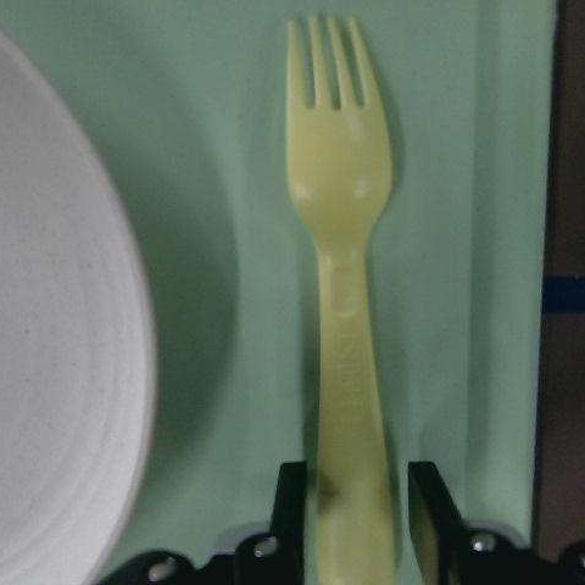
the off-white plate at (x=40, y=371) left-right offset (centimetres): 8.8 left
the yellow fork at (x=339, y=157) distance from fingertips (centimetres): 9.5
